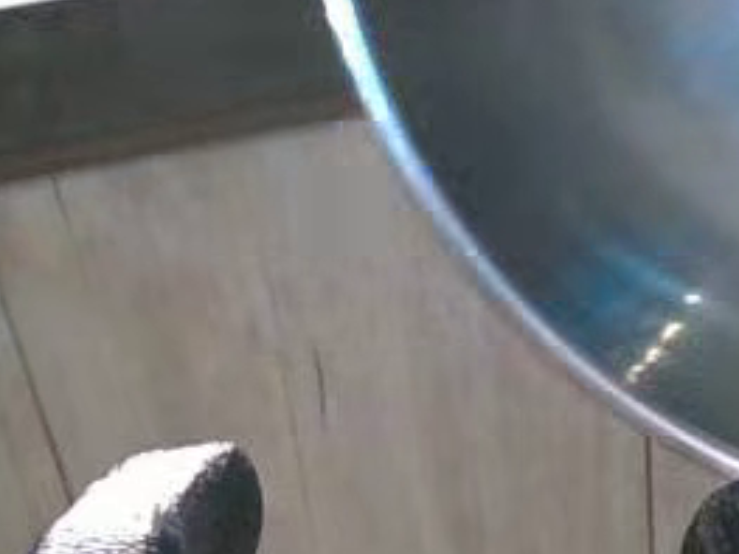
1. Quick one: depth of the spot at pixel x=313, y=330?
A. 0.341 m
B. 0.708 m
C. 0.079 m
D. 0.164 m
B
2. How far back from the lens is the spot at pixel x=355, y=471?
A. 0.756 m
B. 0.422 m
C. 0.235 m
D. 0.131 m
A
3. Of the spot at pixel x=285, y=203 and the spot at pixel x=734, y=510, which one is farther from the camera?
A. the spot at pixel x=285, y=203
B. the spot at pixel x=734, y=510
A
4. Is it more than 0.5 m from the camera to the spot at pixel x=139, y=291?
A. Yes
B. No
A
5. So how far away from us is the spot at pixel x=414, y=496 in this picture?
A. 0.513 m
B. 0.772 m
B
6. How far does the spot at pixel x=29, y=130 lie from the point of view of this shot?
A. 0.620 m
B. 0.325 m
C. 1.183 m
A
